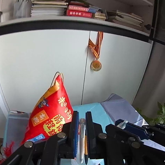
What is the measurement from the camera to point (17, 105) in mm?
594

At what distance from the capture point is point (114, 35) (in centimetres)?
56.2

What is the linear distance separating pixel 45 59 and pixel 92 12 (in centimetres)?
34.8

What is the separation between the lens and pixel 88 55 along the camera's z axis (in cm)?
58.1

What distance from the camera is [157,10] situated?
1.719ft

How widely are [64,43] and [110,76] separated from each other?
0.37 meters

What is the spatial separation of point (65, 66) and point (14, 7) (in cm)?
43.7

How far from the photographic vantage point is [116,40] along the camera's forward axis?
1.902ft

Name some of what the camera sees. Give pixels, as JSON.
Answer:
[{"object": "white pen", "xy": [82, 139]}]

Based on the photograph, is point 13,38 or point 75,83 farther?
point 75,83

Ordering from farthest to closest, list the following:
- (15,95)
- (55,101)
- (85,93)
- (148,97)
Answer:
1. (148,97)
2. (85,93)
3. (15,95)
4. (55,101)

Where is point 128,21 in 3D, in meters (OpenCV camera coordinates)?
(0.347, -0.466, 0.659)

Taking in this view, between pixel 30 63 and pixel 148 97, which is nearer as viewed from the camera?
pixel 30 63

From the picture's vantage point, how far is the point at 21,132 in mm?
306

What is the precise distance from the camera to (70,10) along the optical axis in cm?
44.0

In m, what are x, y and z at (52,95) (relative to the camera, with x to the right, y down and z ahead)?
(-0.079, 0.033, 0.275)

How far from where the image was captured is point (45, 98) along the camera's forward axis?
0.902 feet

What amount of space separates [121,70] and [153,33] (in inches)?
16.05
